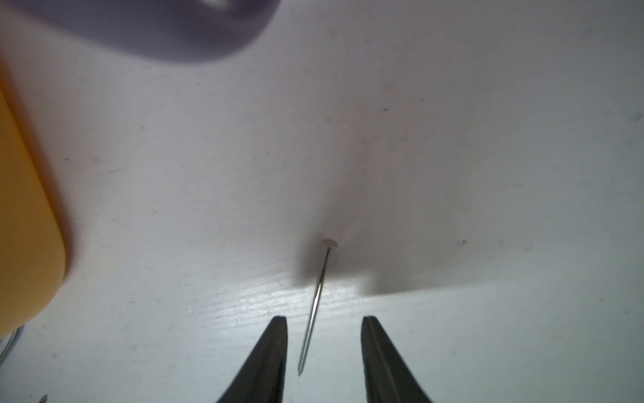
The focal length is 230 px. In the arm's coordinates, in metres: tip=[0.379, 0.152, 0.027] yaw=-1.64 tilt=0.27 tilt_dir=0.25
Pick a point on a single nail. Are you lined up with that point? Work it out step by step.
Single nail: at (317, 297)
Spot straight below the gripper: (327, 301)
Gap right in the image ≈ -0.004 m
Gap up in the image ≈ 0.002 m
Image right, in the arm's axes = (cos(yaw), sin(yaw)) = (cos(-1.64), sin(-1.64)) = (-0.069, -0.998)
Image up, in the arm's axes = (-sin(yaw), cos(yaw)) = (0.998, -0.069)
Move = gap right * image right + gap up * image up = -0.004 * (-0.069, -0.998) + 0.002 * (0.998, -0.069) = (0.002, 0.004) m
Goal = tip + move = (0.379, 0.152) + (0.002, 0.004) = (0.381, 0.156) m
Distance to move = sqrt(0.002^2 + 0.004^2) = 0.004 m
Lined up (within 0.02 m)? 0.004 < 0.02, so yes
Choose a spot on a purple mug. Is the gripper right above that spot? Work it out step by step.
Purple mug: at (157, 28)
Spot straight below the gripper: (327, 301)
Gap right in the image ≈ -0.067 m
Gap up in the image ≈ 0.112 m
Image right, in the arm's axes = (cos(yaw), sin(yaw)) = (cos(-1.64), sin(-1.64)) = (-0.069, -0.998)
Image up, in the arm's axes = (-sin(yaw), cos(yaw)) = (0.998, -0.069)
Move = gap right * image right + gap up * image up = -0.067 * (-0.069, -0.998) + 0.112 * (0.998, -0.069) = (0.116, 0.059) m
Goal = tip + move = (0.379, 0.152) + (0.116, 0.059) = (0.495, 0.211) m
Distance to move = sqrt(0.116^2 + 0.059^2) = 0.130 m
Lined up (within 0.02 m)? 0.130 >= 0.02, so no
